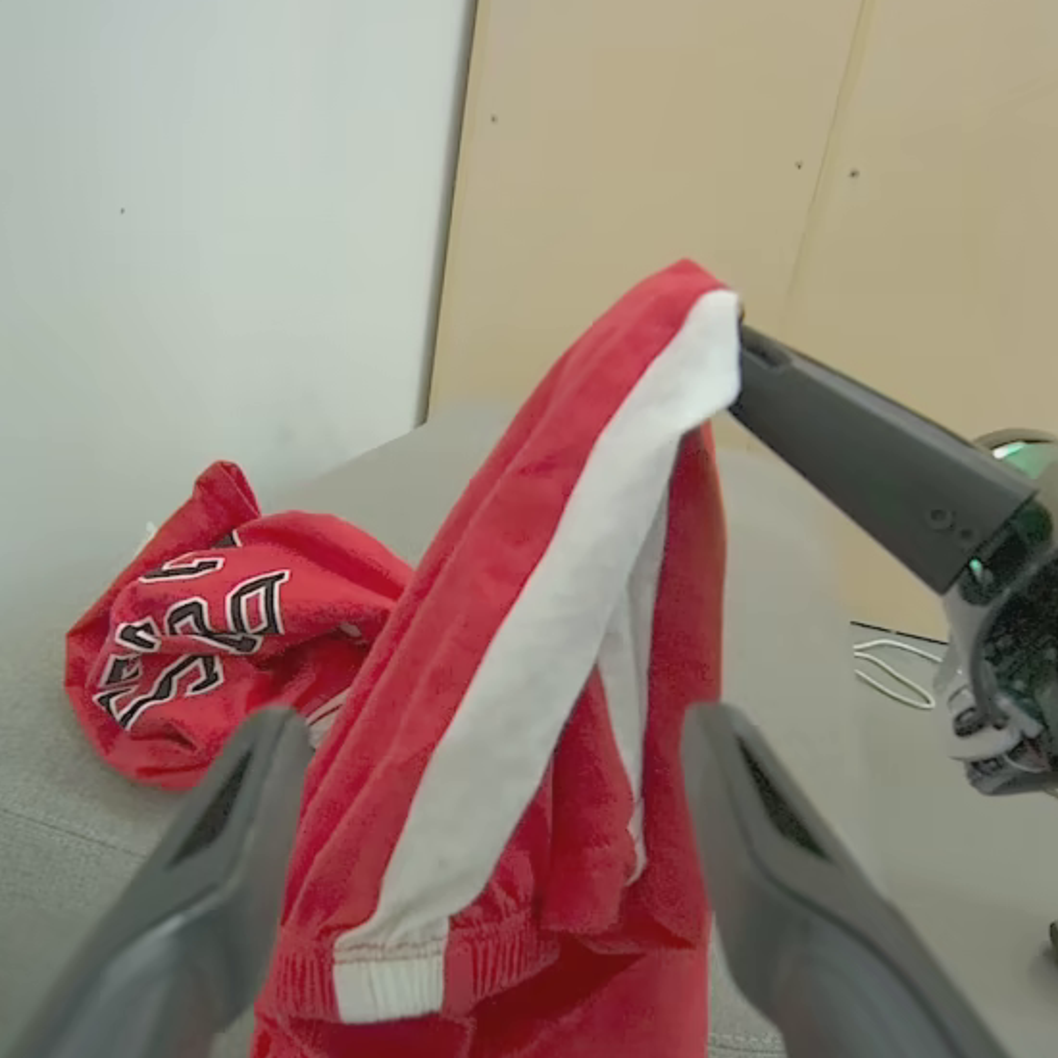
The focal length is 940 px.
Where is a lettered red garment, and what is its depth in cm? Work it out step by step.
Position in the image: (233, 624)
Edge pixels: (121, 770), (331, 518)
Size in pixels = √((331 - 121)² + (770 - 518)²) = 328 px
Actual size ≈ 15.3 cm
Distance from the camera = focal length × actual size / size in pixels = 940 × 15.3 / 328 = 43.8 cm
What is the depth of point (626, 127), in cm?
139.8
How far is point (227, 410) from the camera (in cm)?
112.6
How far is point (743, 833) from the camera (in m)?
0.09
